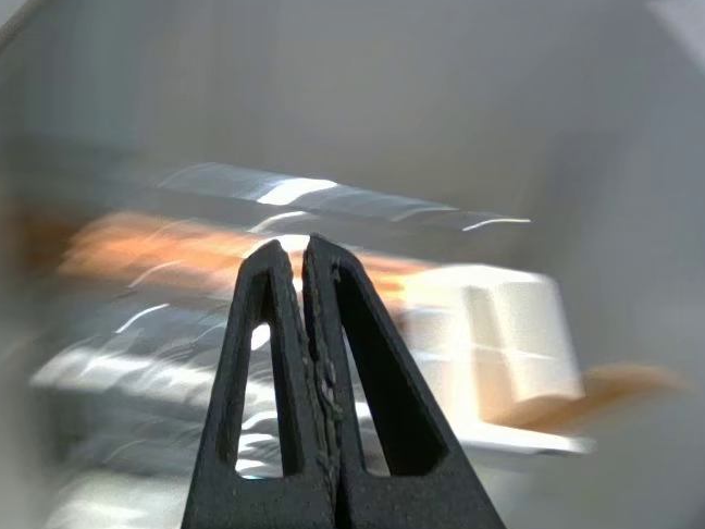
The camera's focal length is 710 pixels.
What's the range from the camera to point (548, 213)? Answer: 72.2 cm.
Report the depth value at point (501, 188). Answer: About 70.6 cm from the camera.
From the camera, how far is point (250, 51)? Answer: The depth is 61.3 cm.
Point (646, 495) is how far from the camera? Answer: Around 46.2 cm.
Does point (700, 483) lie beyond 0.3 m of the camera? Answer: Yes.
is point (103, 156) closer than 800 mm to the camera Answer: Yes.
